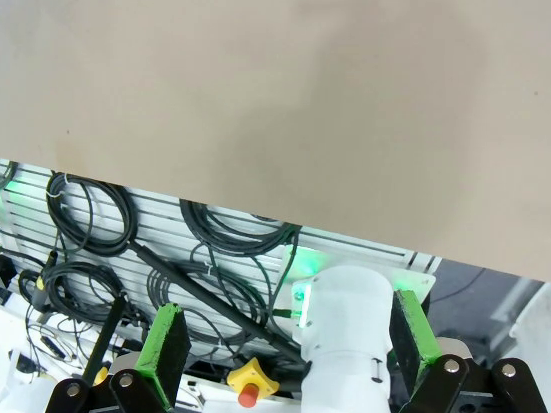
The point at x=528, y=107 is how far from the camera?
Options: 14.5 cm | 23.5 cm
23.5 cm

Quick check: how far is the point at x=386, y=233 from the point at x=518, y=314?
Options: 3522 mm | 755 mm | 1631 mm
1631 mm

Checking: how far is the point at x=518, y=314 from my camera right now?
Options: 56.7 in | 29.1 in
56.7 in

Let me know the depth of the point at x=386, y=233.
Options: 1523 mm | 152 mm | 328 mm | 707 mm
328 mm

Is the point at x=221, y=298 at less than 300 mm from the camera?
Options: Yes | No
No

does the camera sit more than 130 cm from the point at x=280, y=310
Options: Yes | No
No

